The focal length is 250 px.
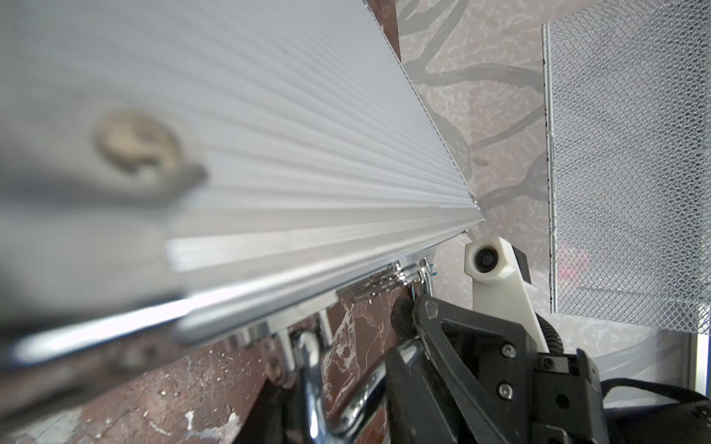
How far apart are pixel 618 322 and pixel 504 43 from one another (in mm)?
453

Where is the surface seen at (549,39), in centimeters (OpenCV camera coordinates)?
(22.7, -19.8, 28.8)

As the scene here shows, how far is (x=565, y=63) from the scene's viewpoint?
1.188 ft

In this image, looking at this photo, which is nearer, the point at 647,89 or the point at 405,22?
the point at 647,89

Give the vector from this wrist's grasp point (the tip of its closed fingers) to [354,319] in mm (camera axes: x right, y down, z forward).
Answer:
(1, 56, 192)

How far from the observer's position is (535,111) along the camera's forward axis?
396 mm

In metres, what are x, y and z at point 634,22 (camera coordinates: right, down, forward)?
(0.362, -0.240, 0.319)

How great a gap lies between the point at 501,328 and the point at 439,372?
0.051m

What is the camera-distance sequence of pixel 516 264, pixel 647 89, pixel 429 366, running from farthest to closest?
pixel 647 89 → pixel 516 264 → pixel 429 366

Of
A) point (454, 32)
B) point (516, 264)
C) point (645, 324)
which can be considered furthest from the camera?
point (454, 32)

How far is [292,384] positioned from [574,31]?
524 mm

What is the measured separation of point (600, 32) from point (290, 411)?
52.9 cm

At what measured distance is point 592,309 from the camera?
36.8 cm

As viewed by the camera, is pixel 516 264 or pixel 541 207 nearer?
pixel 516 264

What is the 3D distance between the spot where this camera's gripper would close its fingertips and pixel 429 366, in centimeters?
5.8

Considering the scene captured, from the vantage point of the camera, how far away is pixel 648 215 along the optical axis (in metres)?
0.346

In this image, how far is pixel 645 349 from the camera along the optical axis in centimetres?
38.0

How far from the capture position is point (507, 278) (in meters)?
0.196

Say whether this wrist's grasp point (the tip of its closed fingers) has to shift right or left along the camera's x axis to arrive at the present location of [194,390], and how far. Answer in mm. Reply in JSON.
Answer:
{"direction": "left", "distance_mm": 94}

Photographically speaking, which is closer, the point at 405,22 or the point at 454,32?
the point at 454,32

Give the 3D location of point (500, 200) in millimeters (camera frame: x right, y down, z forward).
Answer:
(262, -35, 445)

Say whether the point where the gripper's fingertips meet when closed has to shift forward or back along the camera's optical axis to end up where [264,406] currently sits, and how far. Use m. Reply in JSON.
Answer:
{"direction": "back", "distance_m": 0.027}

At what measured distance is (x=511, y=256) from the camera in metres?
0.199

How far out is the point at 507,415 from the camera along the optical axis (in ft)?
0.412

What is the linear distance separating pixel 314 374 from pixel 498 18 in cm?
53.5

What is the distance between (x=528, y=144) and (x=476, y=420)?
1.382 ft

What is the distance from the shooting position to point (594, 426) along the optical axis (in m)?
0.122
